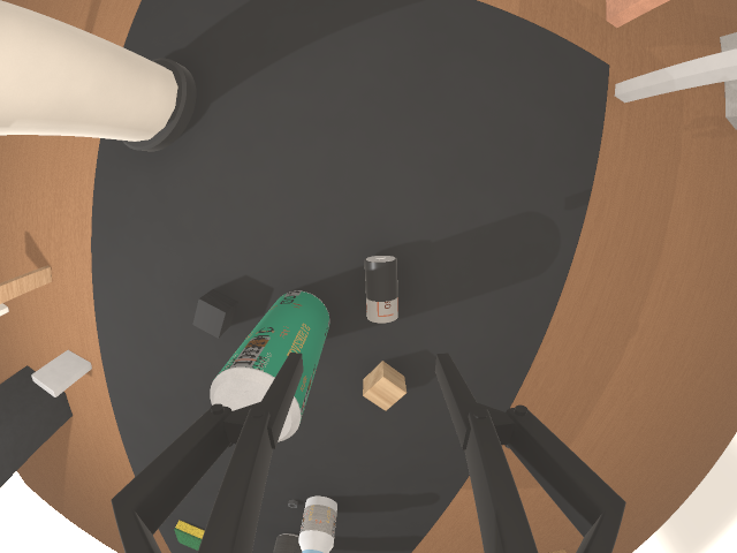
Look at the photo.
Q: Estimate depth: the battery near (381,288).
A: I'd say 0.244 metres.
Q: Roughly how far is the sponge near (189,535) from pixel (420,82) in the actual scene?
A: It's about 0.752 metres.
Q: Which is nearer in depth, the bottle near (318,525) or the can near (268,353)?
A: Going with the can.
